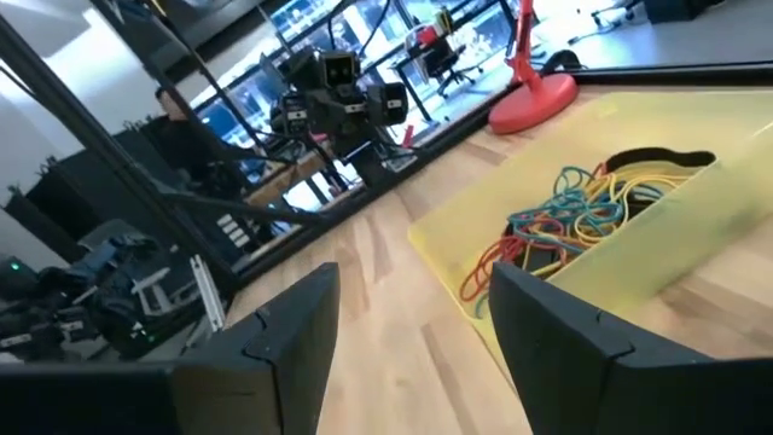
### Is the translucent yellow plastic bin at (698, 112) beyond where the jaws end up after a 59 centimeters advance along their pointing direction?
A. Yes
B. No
B.

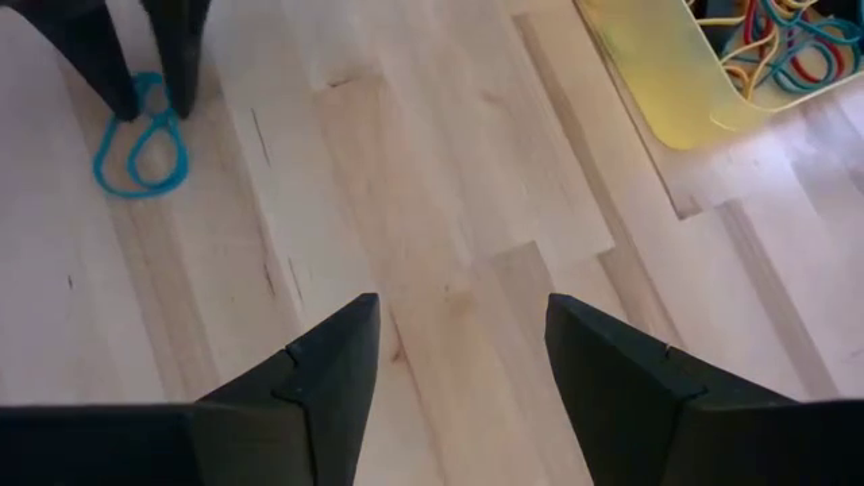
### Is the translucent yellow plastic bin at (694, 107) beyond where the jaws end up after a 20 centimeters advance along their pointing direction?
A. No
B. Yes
A.

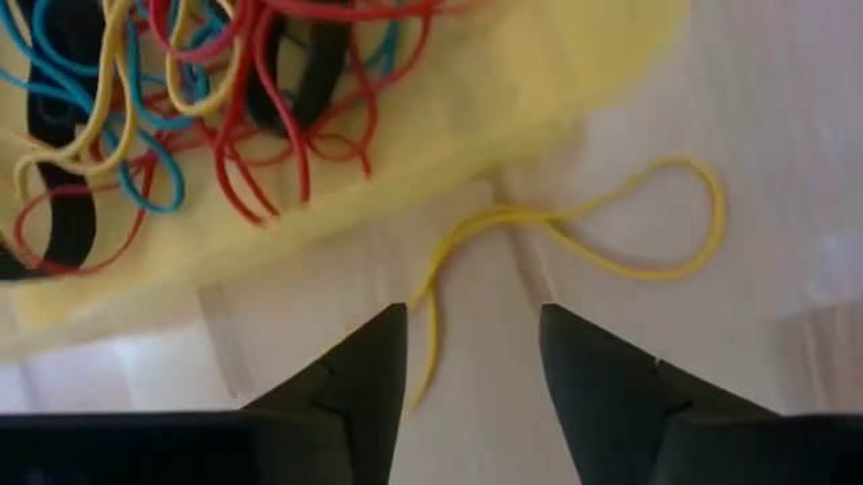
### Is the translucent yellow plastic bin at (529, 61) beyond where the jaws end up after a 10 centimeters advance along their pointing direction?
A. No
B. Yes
A.

